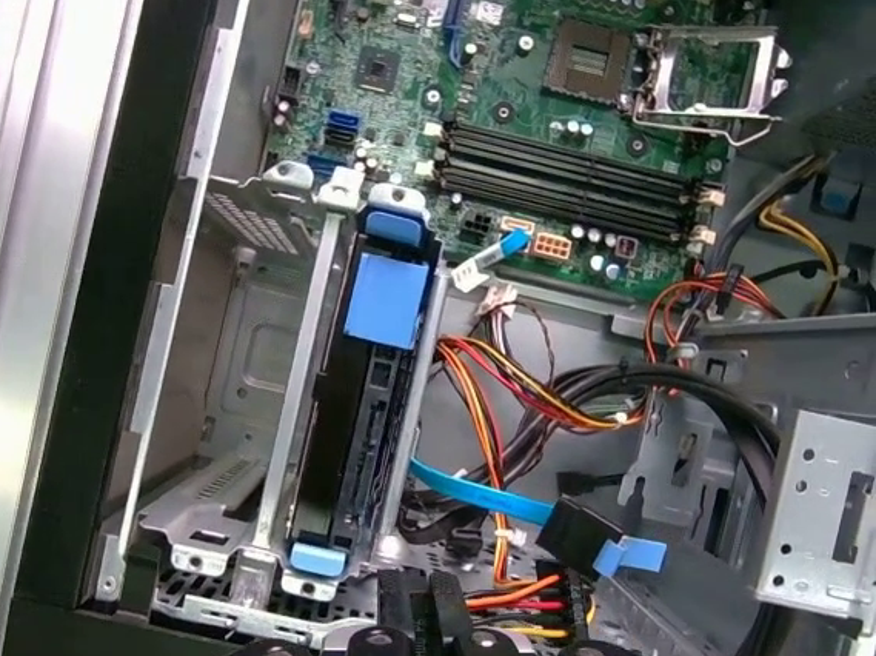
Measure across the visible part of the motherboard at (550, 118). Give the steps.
True size ≈ 24.2 cm
Opposite edges: (284, 74), (729, 148)
Size in the image = √((729 − 284)² + (148 − 74)²) = 451 px
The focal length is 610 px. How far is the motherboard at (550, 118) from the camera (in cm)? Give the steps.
Depth = focal length × true size ÷ size in the image = 610 × 24.2 ÷ 451 = 32.7 cm
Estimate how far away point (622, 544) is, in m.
0.14
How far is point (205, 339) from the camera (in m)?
0.30
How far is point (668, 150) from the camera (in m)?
0.33
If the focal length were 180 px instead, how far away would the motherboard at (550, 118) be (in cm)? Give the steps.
Depth = focal length × true size ÷ size in the image = 180 × 24.2 ÷ 451 = 9.7 cm
